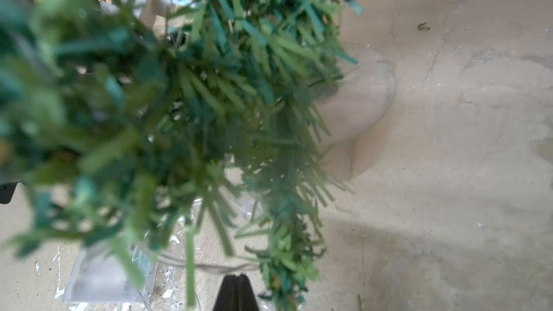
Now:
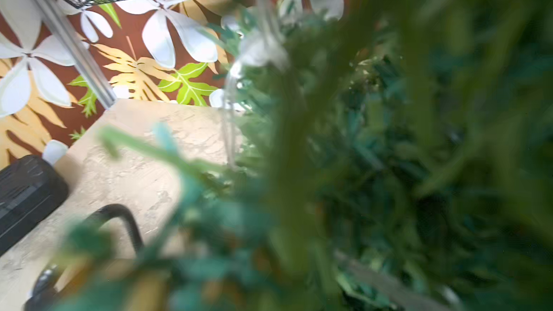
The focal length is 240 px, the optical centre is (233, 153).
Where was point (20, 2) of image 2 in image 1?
out of view
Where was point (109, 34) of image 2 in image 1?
out of view
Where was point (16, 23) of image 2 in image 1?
out of view
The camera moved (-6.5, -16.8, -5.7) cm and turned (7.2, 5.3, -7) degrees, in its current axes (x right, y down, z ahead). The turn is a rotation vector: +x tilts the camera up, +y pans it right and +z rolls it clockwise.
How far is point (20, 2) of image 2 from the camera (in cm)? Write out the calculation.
Match in image 1: out of view, so can't triangulate
Depth ≈ 54.1 cm
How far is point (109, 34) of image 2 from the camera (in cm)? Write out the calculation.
Match in image 1: out of view, so can't triangulate
Depth ≈ 58.5 cm
